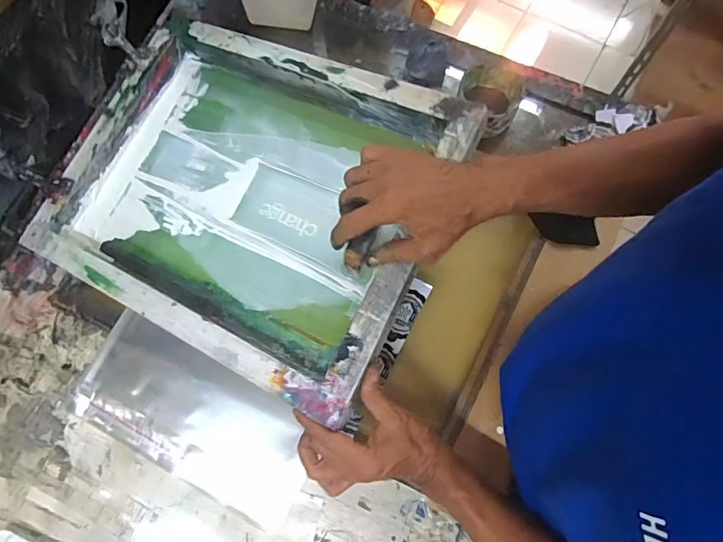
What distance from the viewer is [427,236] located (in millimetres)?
381

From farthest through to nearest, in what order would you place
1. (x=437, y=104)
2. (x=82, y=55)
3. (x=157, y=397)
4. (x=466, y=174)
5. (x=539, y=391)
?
(x=82, y=55) → (x=157, y=397) → (x=437, y=104) → (x=466, y=174) → (x=539, y=391)

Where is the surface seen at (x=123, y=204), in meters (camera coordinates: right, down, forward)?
(-0.306, -0.085, 0.577)

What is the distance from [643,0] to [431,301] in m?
1.625

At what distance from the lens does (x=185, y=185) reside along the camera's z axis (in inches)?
22.35

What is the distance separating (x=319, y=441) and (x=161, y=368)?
258mm

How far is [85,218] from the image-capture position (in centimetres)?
57.2

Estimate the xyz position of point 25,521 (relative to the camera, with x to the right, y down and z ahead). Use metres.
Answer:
(-0.386, 0.289, 0.499)

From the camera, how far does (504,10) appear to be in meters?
1.617

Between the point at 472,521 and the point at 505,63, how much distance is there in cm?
57.9

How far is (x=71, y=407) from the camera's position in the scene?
1.751 ft

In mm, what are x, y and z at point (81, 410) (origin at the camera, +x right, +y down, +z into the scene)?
(-341, 170, 533)

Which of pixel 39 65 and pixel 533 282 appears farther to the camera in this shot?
pixel 39 65

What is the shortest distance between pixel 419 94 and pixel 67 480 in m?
0.604

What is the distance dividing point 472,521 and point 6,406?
558mm

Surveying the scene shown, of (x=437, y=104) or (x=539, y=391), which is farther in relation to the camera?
(x=437, y=104)

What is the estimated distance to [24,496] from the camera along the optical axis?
508 millimetres

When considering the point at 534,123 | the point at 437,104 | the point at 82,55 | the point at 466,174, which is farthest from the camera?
the point at 82,55

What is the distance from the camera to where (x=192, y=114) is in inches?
23.66

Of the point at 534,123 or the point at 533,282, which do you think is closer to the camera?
the point at 533,282

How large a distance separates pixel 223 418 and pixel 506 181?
418 millimetres

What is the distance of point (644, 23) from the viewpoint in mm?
1603

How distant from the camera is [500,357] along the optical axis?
525 millimetres
